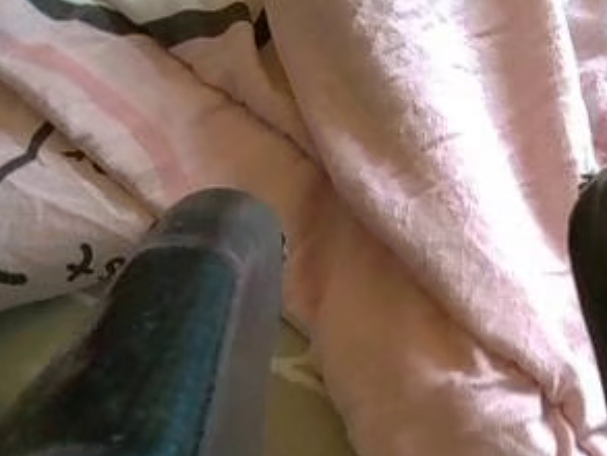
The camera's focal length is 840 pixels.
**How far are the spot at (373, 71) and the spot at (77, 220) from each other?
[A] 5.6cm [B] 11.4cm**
[B] 11.4cm

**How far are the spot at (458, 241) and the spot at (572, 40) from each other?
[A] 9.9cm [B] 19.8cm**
[A] 9.9cm

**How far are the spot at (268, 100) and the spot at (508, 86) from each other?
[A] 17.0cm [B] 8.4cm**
[B] 8.4cm

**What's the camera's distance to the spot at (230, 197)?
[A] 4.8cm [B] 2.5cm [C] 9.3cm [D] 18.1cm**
[C] 9.3cm

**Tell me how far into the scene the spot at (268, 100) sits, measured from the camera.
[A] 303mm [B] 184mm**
[A] 303mm

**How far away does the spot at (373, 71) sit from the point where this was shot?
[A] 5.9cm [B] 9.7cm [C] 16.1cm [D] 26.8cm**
[D] 26.8cm

